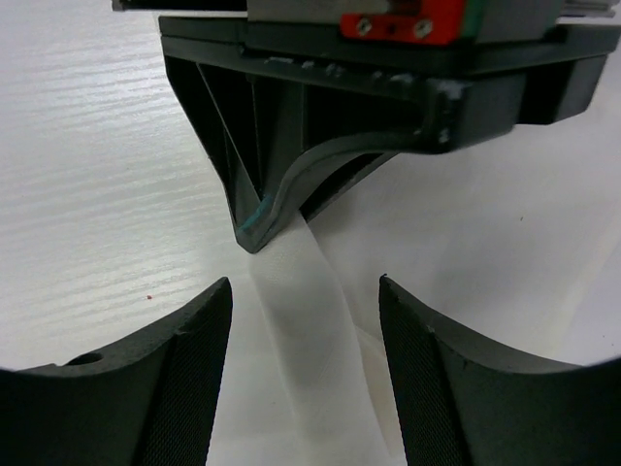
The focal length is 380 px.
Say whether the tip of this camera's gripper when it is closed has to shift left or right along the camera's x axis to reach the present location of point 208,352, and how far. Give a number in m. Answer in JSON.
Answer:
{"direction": "left", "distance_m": 0.029}

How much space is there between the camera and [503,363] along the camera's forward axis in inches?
2.97

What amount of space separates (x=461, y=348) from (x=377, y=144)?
0.053 meters

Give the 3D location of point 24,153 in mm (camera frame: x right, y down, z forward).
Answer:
(-121, -34, 160)

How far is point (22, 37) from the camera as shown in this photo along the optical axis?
15.5 centimetres

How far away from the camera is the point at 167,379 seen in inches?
3.33

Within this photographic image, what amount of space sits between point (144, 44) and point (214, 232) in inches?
3.39

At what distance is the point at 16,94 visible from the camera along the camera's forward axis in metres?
0.157

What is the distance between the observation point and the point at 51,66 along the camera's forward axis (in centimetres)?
15.8

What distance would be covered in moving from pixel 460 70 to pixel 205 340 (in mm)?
98

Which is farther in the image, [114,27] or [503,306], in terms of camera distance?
[503,306]

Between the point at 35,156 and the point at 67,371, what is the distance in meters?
0.131

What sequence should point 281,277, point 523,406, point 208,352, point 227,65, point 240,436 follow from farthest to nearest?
1. point 240,436
2. point 281,277
3. point 208,352
4. point 227,65
5. point 523,406

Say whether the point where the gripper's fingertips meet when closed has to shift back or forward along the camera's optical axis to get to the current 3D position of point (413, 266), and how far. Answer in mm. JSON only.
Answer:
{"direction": "forward", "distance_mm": 38}

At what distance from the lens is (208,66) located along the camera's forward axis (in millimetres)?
104

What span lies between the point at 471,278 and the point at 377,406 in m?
0.081

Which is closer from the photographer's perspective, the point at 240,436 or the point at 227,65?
the point at 227,65

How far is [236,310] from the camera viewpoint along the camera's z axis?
0.589 ft

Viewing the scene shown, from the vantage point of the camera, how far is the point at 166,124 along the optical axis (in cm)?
16.6

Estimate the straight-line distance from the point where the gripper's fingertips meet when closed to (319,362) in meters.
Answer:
0.046

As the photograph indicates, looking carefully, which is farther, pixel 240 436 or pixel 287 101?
pixel 240 436

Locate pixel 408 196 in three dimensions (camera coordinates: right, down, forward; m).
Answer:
(0.048, -0.018, 0.183)

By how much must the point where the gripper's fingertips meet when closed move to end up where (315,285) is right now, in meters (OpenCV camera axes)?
(0.005, 0.001, 0.009)

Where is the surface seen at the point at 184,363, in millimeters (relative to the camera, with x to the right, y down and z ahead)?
(-32, 33, 96)

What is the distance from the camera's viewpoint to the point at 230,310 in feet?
0.491

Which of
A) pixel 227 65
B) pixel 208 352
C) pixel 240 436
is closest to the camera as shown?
pixel 227 65

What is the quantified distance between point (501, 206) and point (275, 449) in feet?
0.549
